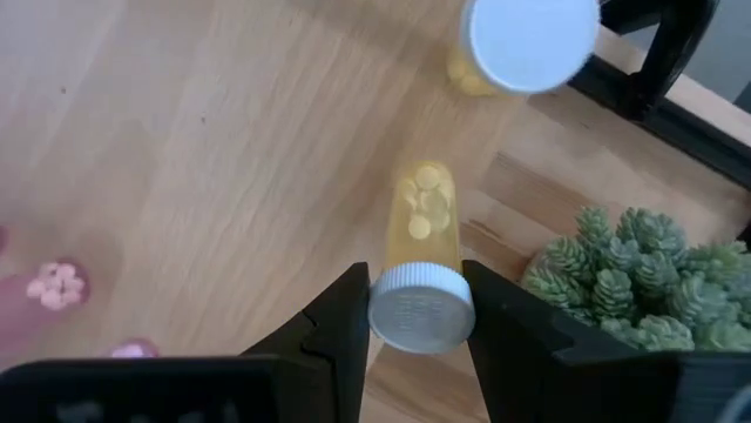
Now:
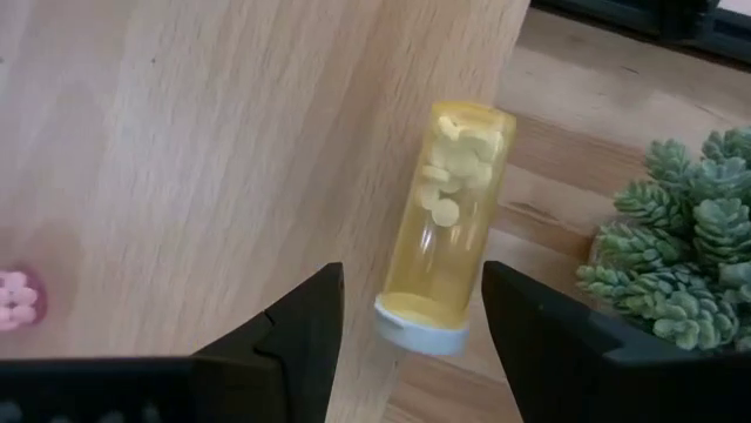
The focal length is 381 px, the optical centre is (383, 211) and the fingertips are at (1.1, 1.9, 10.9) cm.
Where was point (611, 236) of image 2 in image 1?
[538, 279]
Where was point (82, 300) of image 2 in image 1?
[122, 292]
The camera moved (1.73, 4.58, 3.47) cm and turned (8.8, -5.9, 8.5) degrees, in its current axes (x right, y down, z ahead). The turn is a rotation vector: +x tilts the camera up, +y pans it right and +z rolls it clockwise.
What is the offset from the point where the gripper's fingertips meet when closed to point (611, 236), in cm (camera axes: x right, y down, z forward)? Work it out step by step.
In image 1: (538, 279)
Lens distortion: small
Corrected for the turn = (538, 279) rotated by (-8.8, 5.9, -8.5) degrees = (607, 317)
Disparity in y = 317 - 236 = 81 px
Pixels from centre = 317 - 211 = 106 px
Depth = (focal length * move down - pixels from centre * move ahead) / disparity = (381 * 4.58 - 106 * 3.47) / 81 = (1744.98 - 367.82) / 81 = 1377.16 / 81 = 17.0 cm
Right of the camera = (x - centre x) * depth / focal length = (611 - 383) * 17.0 / 381 = 10.2 cm
Down from the camera = (y - centre y) * depth / focal length = (236 - 211) * 17.0 / 381 = 1.1 cm
From the fingertips = (right, down, depth) - fingertips = (10.2, 1.1, 17.0) - (1.1, 1.9, 10.9) = (9.1, -0.8, 6.1) cm
Would closing now pinch that exact spot? no
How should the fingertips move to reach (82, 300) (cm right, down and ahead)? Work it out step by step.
In image 1: (122, 292)
Lens distortion: small
Corrected for the turn = (122, 292) rotated by (-8.8, 5.9, -8.5) degrees = (183, 384)
Disparity in x = 183 - 82 = 101 px
Pixels from centre = 183 - 383 = -200 px
Depth = (focal length * move right - pixels from centre * move ahead) / disparity = (381 * 1.73 - (-200) * 3.47) / 101 = (659.13 - (-694)) / 101 = 1353.13 / 101 = 13.4 cm
Right of the camera = (x - centre x) * depth / focal length = (82 - 383) * 13.4 / 381 = -10.6 cm
Down from the camera = (y - centre y) * depth / focal length = (300 - 211) * 13.4 / 381 = 3.1 cm
From the fingertips = (right, down, depth) - fingertips = (-10.6, 3.1, 13.4) - (1.1, 1.9, 10.9) = (-11.7, 1.2, 2.5) cm
Would closing now pinch that exact spot? no
